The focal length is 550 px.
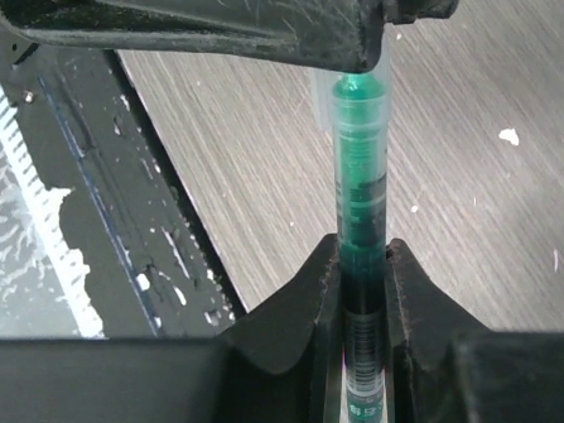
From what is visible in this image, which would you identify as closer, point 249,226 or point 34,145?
point 249,226

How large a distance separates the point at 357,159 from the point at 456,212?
0.645 feet

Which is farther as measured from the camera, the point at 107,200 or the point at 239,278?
the point at 107,200

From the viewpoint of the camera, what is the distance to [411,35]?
28.5 centimetres

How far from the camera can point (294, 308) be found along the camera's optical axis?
0.095 metres

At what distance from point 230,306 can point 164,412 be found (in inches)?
12.91

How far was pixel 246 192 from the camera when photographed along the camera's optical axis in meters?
0.348

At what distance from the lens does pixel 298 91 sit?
32.6cm

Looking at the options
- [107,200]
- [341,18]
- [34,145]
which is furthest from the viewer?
[34,145]

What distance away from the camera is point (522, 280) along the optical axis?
0.257 m

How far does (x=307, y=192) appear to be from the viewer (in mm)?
324

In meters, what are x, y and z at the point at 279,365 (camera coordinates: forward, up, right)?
(0.065, -0.018, 0.000)

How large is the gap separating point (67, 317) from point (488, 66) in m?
0.345

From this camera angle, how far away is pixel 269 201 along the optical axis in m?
0.339

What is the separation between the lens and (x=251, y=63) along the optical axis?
34.4cm

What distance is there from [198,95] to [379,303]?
0.280m

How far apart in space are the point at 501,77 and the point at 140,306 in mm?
277

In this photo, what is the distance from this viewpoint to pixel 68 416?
3.4 centimetres

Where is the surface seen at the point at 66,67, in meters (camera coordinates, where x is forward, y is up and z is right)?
(0.433, 0.108, -0.159)

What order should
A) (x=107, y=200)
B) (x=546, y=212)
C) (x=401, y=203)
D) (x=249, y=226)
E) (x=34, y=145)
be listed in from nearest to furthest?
(x=546, y=212) → (x=401, y=203) → (x=249, y=226) → (x=107, y=200) → (x=34, y=145)

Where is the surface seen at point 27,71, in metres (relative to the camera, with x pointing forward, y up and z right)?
(0.455, 0.110, -0.196)

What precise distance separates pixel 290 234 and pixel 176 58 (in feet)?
0.480

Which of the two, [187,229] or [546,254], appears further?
[187,229]
